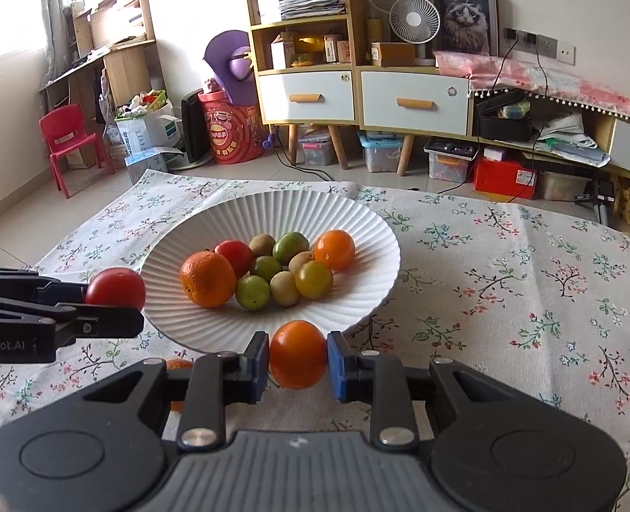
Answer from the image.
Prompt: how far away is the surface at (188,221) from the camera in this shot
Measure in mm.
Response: 313

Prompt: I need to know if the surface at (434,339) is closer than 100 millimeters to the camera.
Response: no

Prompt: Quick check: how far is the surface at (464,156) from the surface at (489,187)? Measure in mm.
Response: 149

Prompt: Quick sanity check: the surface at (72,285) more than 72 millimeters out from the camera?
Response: yes

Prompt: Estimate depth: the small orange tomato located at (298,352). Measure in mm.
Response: 126

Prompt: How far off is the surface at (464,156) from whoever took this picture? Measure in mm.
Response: 1010

